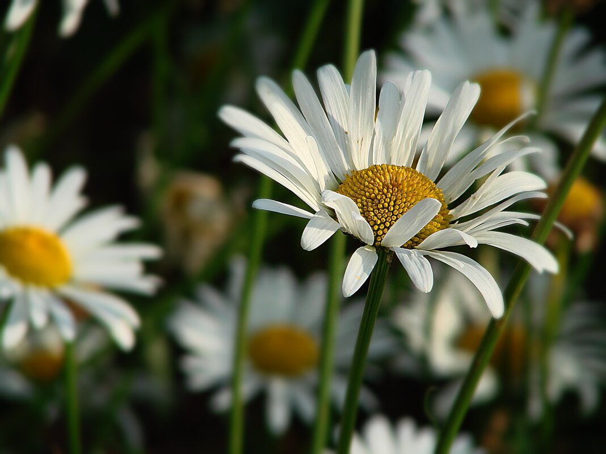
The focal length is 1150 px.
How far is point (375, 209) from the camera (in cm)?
17.8
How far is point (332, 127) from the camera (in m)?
0.189
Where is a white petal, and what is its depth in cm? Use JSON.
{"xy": [362, 108], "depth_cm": 18.5}
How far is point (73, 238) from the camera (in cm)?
27.7
